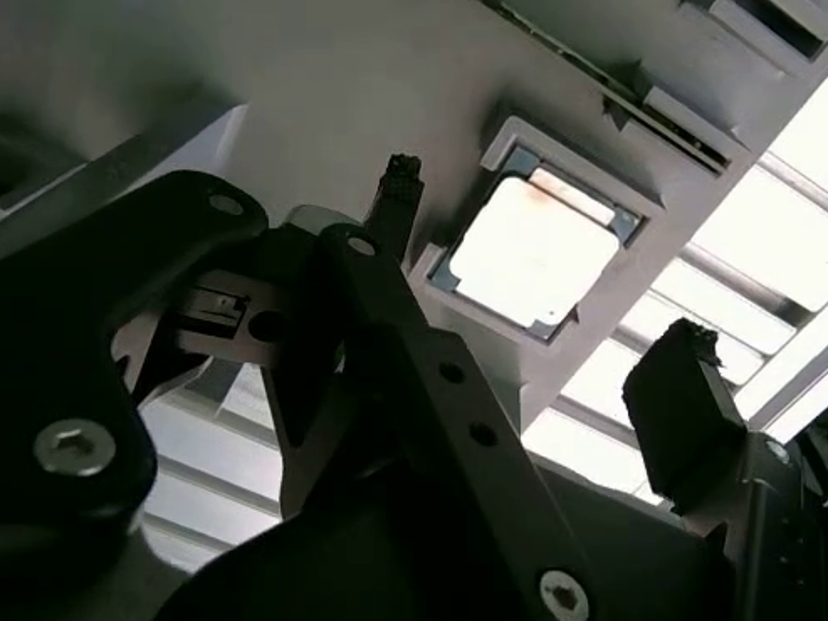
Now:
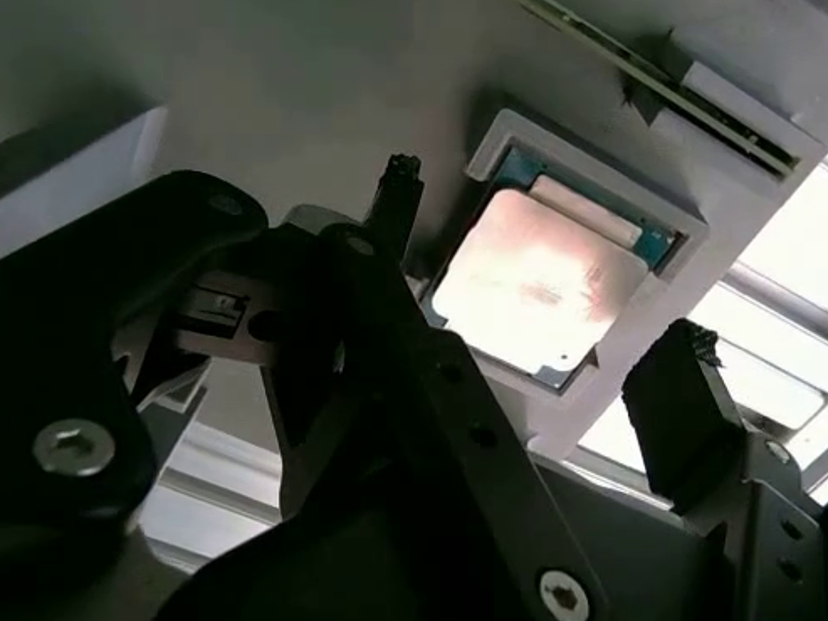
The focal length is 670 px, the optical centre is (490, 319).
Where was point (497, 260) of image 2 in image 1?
[502, 232]
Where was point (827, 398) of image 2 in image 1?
[765, 359]
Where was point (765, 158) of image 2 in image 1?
[706, 160]
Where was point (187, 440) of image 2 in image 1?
[235, 382]
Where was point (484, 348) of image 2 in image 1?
[486, 303]
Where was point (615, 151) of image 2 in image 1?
[596, 151]
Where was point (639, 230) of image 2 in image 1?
[612, 213]
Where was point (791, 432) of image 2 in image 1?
[737, 387]
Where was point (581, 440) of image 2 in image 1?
[565, 389]
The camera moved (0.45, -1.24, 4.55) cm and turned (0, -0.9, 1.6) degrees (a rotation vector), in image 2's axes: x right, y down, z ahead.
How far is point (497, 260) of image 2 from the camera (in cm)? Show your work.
Match in image 1: (502, 232)
Lens distortion: small
Corrected for the turn = (502, 232) rotated by (0, 0.9, -1.6) degrees = (510, 232)
Disparity in y = 232 - 260 = -28 px
Pixels from centre = 232 - 319 = -87 px
Depth = (focal length * move down - pixels from centre * move ahead) / disparity = (670 * (-1.24) - (-87) * 4.55) / (-28) = (-830.8 - (-395.85)) / (-28) = -434.95 / (-28) = 15.5 cm
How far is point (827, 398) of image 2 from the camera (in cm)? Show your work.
Match in image 1: (765, 359)
Lens distortion: small
Corrected for the turn = (765, 359) rotated by (0, 0.9, -1.6) degrees = (778, 351)
Disparity in x = 778 - 827 = -49 px
Pixels from centre = 778 - 490 = 288 px
Depth = (focal length * move right - pixels from centre * move ahead) / disparity = (670 * 0.45 - 288 * 4.55) / (-49) = (301.5 - 1310.4) / (-49) = -1008.9 / (-49) = 20.6 cm
